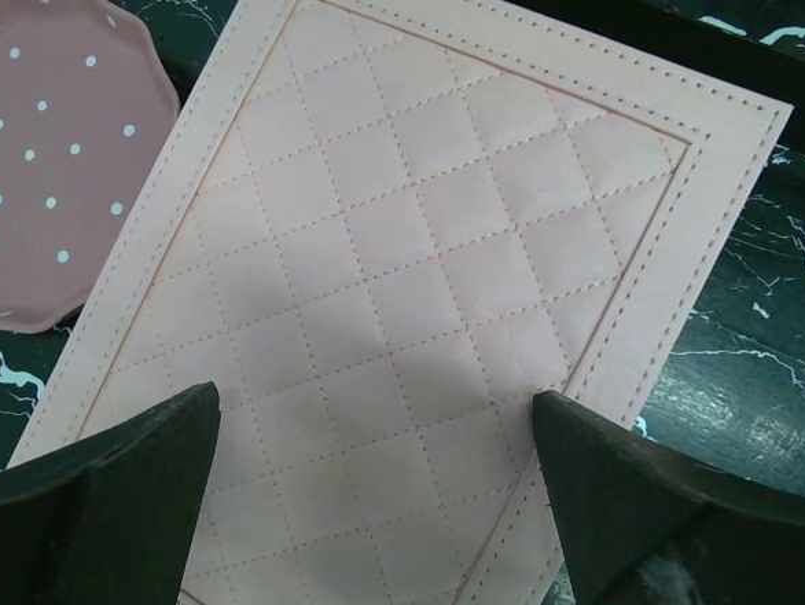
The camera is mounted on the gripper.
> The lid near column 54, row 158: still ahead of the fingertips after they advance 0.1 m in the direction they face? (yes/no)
Yes
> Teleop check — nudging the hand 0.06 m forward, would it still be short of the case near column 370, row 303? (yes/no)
No
